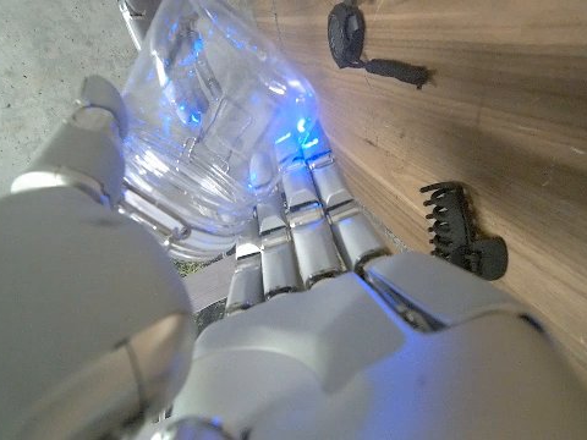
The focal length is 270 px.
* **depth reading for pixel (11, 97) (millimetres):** 657
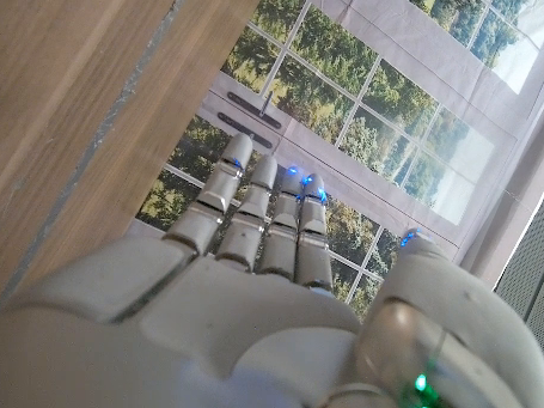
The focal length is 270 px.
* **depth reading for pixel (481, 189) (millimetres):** 644
